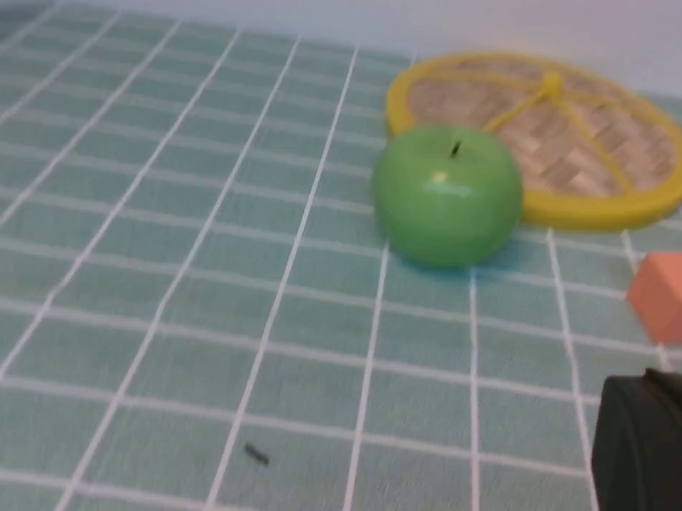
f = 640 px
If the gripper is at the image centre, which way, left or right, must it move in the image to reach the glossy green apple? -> right
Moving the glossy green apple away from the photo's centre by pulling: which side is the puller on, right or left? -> right
